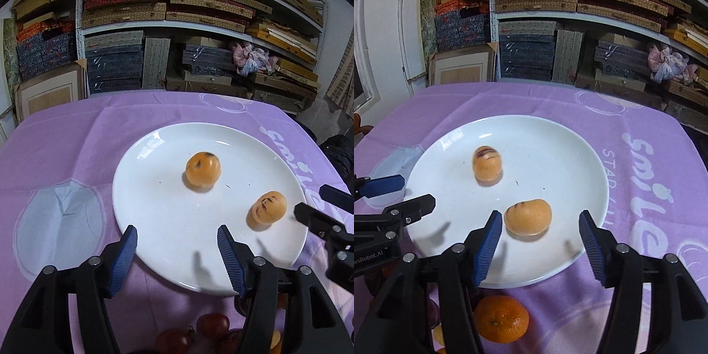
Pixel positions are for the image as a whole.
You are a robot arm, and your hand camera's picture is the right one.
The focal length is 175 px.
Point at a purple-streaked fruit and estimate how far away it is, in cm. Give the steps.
Position in the image: (527, 216)
Endpoints: (525, 200), (531, 235)
Size in pixels = √((531 − 525)² + (235 − 200)²) = 36 px
Actual size ≈ 3.4 cm
Depth = focal length × actual size ÷ size in pixels = 175 × 3.4 ÷ 36 = 16.5 cm
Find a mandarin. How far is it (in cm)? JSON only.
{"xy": [501, 318], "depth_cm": 9.5}
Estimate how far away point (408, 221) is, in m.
0.102
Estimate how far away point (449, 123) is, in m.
0.337
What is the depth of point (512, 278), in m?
0.127
